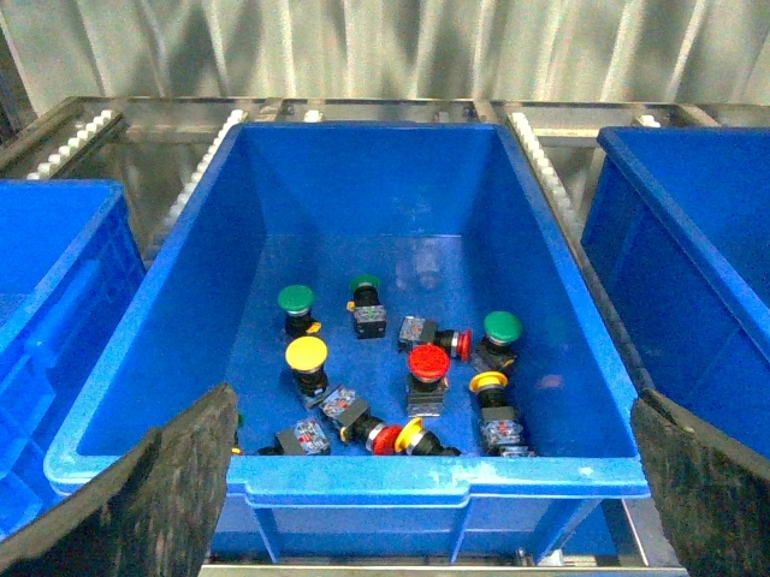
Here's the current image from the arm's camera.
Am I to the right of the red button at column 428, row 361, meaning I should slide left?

Nope

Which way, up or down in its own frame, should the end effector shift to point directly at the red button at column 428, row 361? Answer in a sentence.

You'd move down.

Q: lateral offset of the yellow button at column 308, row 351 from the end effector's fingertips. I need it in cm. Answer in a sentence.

That's 8.1 cm to the left.

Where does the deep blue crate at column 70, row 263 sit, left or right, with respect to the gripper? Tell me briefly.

Left, no doubt.

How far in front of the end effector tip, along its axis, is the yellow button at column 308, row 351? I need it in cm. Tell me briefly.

Around 29.7 cm to go.

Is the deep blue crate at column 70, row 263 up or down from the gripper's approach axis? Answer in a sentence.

Move the gripper down.

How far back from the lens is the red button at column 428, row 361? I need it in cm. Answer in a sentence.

That's 45.5 cm.

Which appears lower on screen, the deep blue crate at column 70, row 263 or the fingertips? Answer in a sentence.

The fingertips are lower in the photo.

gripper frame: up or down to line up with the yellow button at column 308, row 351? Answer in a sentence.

It's down in the gripper's frame.

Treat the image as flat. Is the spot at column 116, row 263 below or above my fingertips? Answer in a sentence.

The spot at column 116, row 263 appears above the fingertips in the image.

